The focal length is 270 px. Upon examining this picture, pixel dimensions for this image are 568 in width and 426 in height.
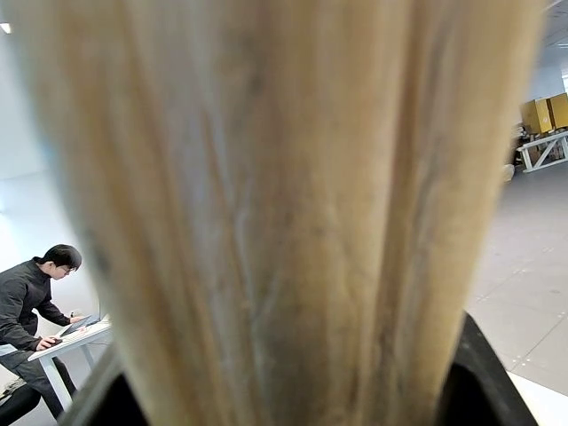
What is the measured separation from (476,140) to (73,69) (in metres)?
0.063

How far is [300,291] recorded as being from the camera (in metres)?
0.049

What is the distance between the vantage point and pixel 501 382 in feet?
0.163

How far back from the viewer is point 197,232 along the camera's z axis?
0.046m

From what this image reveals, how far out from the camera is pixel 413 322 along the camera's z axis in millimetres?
51

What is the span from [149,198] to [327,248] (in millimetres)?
31

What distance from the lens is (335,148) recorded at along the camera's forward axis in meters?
0.043

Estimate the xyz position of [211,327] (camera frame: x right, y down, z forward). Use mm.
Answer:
(-15, 19, 51)

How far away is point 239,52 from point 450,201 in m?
0.041

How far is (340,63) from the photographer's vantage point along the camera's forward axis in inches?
1.58

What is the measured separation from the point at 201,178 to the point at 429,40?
1.60 inches

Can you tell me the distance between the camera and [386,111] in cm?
4.2

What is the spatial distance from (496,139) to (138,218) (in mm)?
60

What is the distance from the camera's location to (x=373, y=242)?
0.048 m

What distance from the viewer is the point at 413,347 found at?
0.171ft

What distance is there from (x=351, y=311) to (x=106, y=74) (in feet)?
0.182

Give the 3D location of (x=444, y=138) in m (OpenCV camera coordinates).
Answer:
(0.024, -0.014, 0.044)

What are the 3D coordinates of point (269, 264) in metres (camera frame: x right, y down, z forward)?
(-0.004, 0.007, 0.048)
